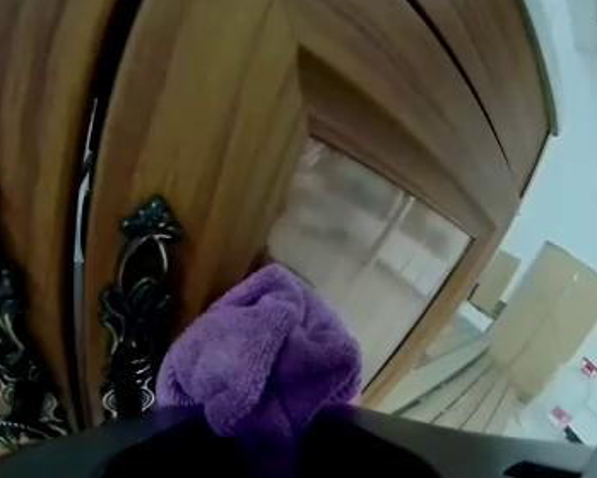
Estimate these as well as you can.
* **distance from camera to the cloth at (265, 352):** 7.3 cm
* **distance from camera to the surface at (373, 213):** 10.6 cm
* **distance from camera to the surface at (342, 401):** 8.3 cm
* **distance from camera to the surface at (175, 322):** 6.9 cm
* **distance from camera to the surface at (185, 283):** 6.6 cm
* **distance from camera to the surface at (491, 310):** 168.0 cm
